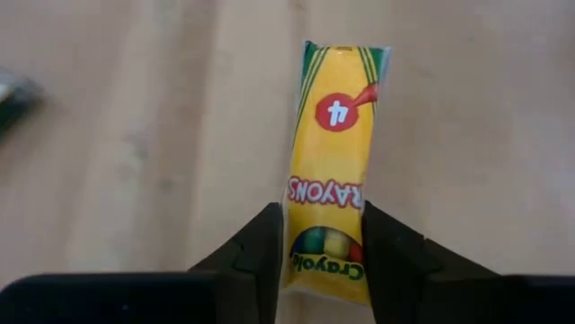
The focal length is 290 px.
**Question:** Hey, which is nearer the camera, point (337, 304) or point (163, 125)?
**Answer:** Point (337, 304).

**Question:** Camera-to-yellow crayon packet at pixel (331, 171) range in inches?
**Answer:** About 3.4 in.

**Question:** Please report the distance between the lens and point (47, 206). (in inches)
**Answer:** About 4.1 in.

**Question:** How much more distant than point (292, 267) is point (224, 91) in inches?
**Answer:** About 1.5 in.

